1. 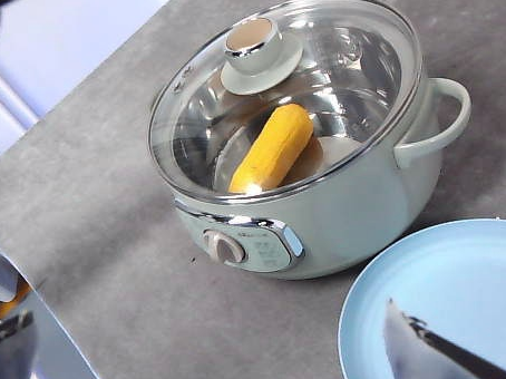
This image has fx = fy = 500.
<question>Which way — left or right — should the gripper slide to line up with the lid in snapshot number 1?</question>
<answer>right</answer>
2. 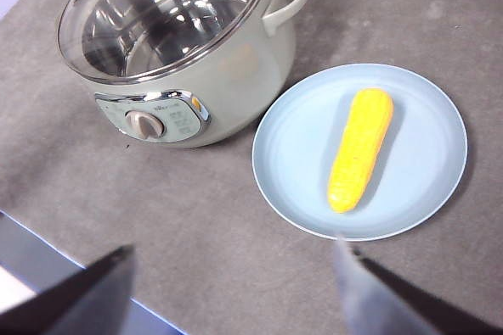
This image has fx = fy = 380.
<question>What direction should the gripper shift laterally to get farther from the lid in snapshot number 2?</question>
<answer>right</answer>
